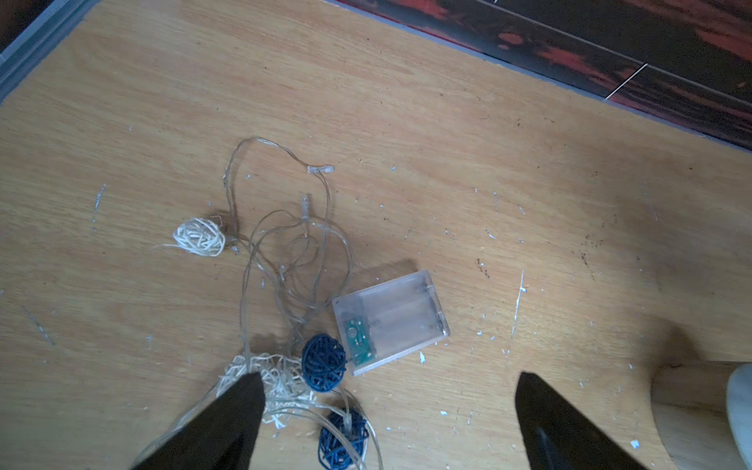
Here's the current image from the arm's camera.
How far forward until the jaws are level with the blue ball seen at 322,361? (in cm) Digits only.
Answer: 5.2
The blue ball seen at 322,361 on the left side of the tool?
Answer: yep
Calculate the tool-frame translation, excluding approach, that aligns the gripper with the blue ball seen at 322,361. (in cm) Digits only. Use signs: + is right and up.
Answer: (-3.8, -5.2)
